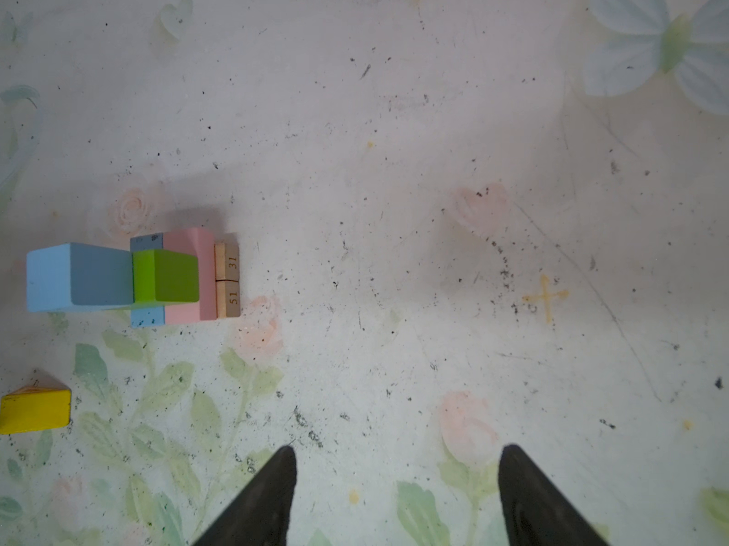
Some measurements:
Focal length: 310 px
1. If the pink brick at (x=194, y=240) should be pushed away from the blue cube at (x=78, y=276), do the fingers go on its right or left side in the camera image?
Left
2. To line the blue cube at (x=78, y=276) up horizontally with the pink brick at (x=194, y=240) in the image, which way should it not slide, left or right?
Left
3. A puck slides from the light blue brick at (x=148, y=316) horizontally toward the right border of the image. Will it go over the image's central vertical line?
Yes
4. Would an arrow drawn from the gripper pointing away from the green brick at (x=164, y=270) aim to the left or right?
Right
